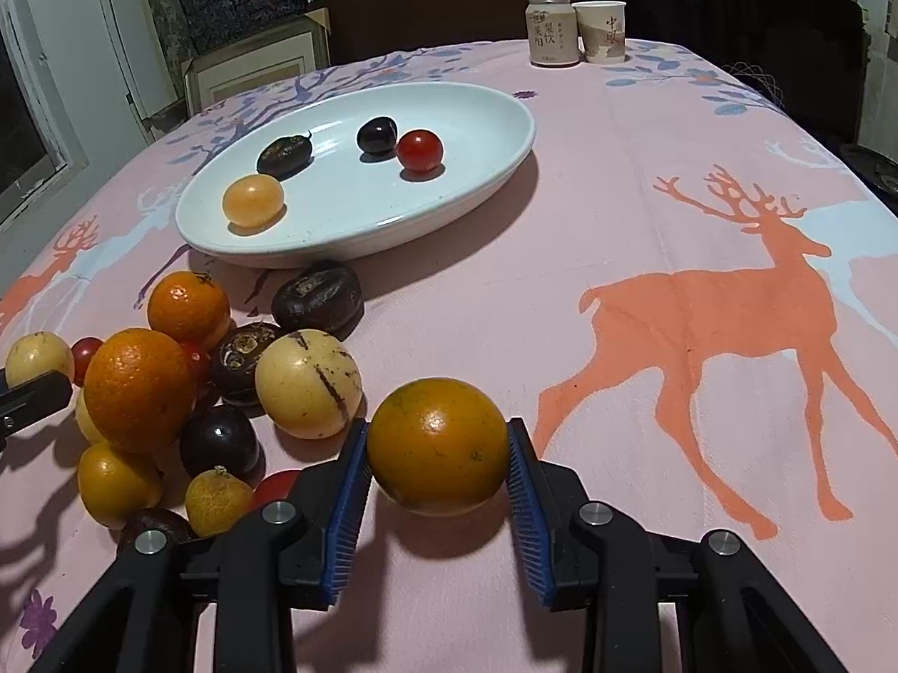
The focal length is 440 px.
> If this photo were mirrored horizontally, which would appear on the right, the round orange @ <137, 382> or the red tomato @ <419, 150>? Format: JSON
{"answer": "the round orange"}
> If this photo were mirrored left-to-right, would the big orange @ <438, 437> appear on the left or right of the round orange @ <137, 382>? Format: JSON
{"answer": "left"}
